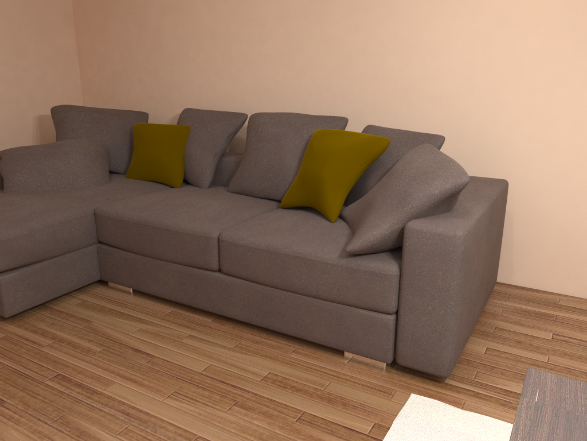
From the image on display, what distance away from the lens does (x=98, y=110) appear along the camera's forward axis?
4241 millimetres

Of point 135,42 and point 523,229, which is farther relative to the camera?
point 135,42

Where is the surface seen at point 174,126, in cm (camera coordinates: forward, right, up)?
(396, -93, 74)

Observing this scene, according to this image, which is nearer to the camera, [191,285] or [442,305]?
[442,305]

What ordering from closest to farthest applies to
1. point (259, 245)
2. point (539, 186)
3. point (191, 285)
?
point (259, 245), point (191, 285), point (539, 186)

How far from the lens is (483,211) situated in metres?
2.45

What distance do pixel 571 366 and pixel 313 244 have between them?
140cm

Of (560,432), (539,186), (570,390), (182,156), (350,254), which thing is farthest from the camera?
(182,156)

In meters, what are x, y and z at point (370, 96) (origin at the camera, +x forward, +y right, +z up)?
(3.64, 0.55, 0.89)

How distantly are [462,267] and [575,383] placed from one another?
800 millimetres

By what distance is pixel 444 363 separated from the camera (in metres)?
2.27

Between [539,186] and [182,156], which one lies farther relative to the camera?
[182,156]

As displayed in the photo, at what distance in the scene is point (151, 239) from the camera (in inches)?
119

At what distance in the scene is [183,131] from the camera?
391 cm

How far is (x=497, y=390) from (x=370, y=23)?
248 centimetres

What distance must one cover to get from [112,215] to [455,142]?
2285 millimetres

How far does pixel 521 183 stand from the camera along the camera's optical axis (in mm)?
3273

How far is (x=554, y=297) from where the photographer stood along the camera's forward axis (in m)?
3.27

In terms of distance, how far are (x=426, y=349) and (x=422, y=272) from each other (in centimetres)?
37

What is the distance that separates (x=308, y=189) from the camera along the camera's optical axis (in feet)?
9.77

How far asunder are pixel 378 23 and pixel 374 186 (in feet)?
4.68

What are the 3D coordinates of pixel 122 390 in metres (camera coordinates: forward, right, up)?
(2.29, -0.77, -0.77)

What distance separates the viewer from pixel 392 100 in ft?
11.7
